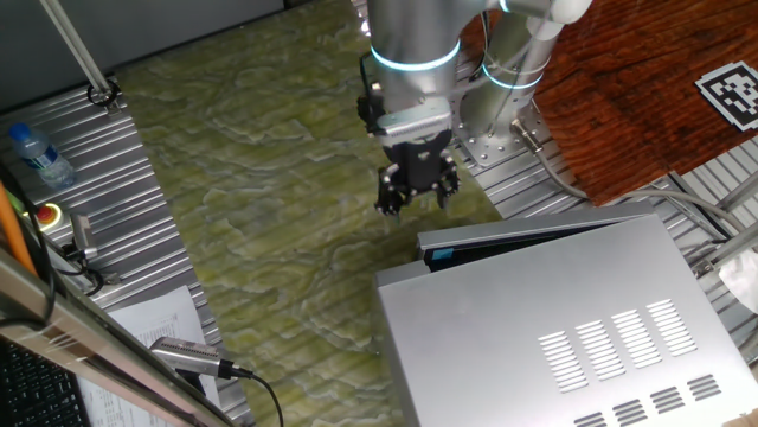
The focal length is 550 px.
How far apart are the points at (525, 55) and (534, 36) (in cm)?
4.8
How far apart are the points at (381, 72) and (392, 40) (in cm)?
5.7
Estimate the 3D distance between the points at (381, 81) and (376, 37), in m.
0.06
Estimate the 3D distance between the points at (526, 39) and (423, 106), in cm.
44.0
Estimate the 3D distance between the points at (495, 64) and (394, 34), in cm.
55.0
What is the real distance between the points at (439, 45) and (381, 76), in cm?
8.1
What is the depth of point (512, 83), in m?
1.07
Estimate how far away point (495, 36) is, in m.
1.02
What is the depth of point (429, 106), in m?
0.64
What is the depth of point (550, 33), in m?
0.96
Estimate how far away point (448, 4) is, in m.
0.54
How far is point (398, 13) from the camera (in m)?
0.54
